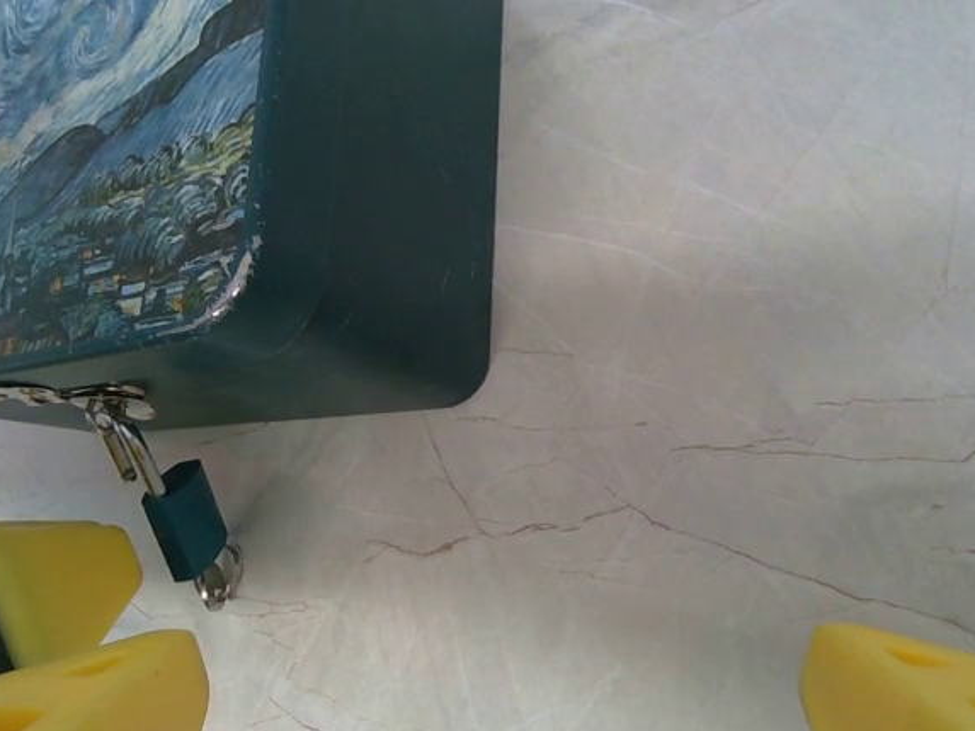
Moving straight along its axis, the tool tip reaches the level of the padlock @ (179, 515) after 71 mm.
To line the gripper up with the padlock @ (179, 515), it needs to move 81 mm left.
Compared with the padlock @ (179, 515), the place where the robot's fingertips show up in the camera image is lower.
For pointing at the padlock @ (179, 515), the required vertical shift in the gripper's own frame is down.
